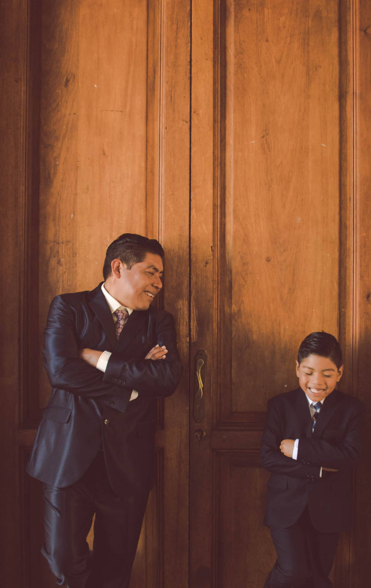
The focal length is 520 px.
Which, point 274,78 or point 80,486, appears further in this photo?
point 274,78

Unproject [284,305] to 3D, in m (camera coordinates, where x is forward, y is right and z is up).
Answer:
(2.79, 0.53, -0.07)

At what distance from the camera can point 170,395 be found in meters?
2.57

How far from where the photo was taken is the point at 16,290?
2.79 meters

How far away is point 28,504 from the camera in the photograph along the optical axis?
2.74m

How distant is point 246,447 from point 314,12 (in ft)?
7.64

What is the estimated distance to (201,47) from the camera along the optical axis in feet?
9.36

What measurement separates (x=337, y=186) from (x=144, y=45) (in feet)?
4.13

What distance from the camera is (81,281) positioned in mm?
2826

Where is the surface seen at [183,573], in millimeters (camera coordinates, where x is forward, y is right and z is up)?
(2661, -10, -1482)

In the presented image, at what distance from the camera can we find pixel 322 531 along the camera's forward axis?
7.72 feet

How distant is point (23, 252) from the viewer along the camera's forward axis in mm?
2808

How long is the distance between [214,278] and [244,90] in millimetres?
1005

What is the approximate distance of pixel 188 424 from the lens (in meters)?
2.73

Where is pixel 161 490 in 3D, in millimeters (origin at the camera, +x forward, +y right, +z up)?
(2718, -126, -1046)

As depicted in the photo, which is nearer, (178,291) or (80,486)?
(80,486)

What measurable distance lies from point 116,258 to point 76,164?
702mm

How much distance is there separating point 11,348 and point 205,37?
1913mm

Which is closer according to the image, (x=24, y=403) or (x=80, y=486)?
(x=80, y=486)

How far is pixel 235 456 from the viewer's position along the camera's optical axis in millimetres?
2742

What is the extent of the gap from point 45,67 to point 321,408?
2.27 meters
